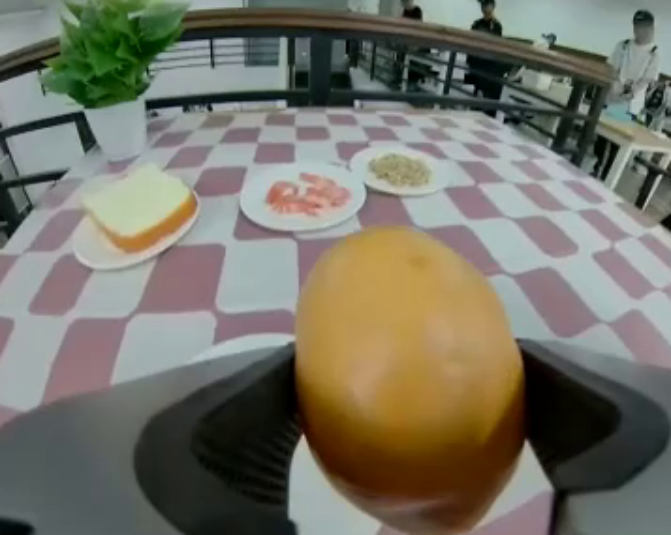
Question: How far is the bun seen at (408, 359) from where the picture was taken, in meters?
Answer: 0.078 m

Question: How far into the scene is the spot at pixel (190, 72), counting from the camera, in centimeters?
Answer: 501.9 cm

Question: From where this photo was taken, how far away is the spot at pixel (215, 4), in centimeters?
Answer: 416.7 cm

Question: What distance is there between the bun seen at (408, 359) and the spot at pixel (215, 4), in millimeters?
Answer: 7031 mm

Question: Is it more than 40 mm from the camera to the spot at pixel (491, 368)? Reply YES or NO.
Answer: YES

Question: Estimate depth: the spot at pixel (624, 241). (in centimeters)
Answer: 28.0 cm

